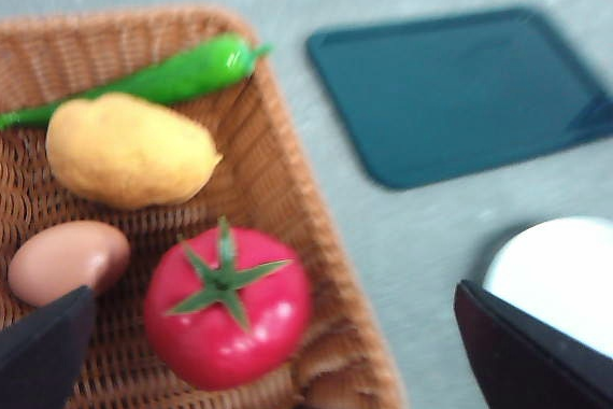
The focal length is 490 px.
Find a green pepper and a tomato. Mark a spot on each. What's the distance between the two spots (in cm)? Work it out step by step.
Green pepper: pixel (222, 60), depth ≈ 30.2 cm
Tomato: pixel (227, 301), depth ≈ 22.0 cm
Gap in the image plane ≈ 12.9 cm
Depth gap = 30.2 - 22.0 = 8.2 cm
Total distance = √(gap in the image plane² + depth gap²) = √(12.9² + 8.2²) = 15.3 cm
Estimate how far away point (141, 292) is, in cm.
28.6
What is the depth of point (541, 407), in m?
0.088
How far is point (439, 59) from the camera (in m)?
0.441
